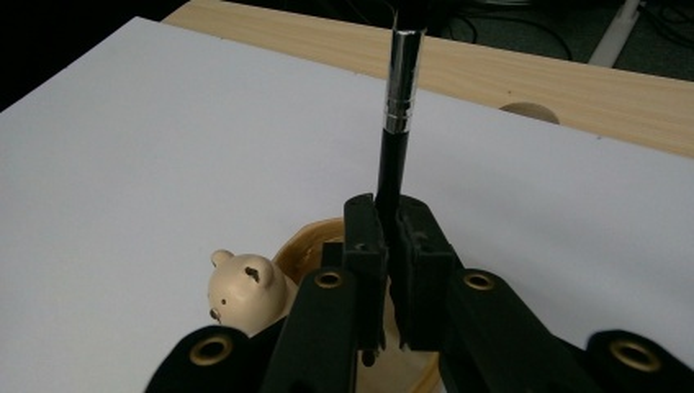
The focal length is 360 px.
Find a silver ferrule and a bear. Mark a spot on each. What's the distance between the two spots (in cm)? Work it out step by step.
Silver ferrule: pixel (401, 89), depth ≈ 7.7 cm
Bear: pixel (251, 293), depth ≈ 11.0 cm
Offset in the image plane ≈ 6.8 cm
Depth offset = 11.0 − 7.7 = 3.3 cm
Distance = √(offset in the image plane² + depth offset²) = √(6.8² + 3.3²) = 7.6 cm
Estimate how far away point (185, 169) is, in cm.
30.4
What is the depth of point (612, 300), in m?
0.175
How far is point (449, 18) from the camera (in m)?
1.373
